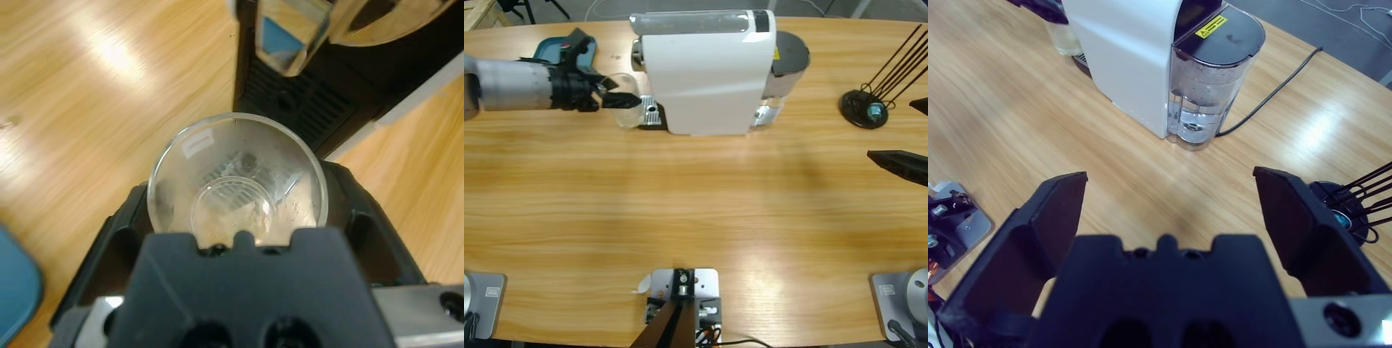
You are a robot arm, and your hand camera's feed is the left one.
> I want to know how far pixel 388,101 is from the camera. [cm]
Approximately 9.3 centimetres.
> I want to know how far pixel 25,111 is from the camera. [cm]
Approximately 20.3 centimetres.
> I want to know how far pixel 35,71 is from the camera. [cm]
Approximately 21.6 centimetres.
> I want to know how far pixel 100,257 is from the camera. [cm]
Approximately 7.2 centimetres.
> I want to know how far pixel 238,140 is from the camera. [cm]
Approximately 10.6 centimetres.
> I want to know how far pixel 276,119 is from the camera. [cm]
Approximately 15.5 centimetres.
